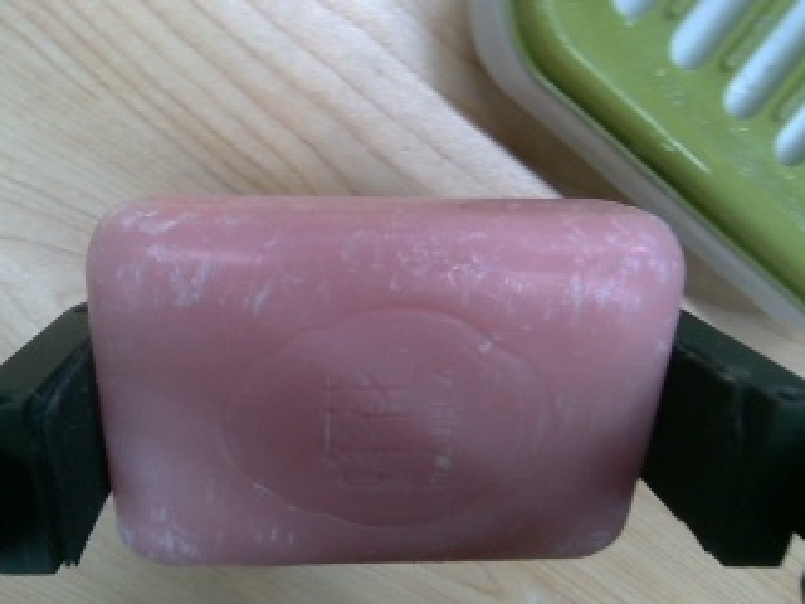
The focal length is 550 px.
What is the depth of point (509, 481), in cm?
7.0
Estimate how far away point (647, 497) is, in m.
0.156
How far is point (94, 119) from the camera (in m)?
0.121
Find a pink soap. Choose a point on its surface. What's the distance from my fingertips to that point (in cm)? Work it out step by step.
Where the fingertips would meet: pixel (379, 333), depth: about 11.2 cm
Pink soap: pixel (383, 358), depth: about 6.4 cm
Forward = object depth - fingertip depth = 6.4 - 11.2 = -4.8 cm
Right of the fingertips: about -0.3 cm
Down from the fingertips: about 0.0 cm
Distance = sqrt(forward^2 + right^2 + down^2) = sqrt((-4.8)^2 + (-0.3)^2 + 0.0^2) = 4.8 cm
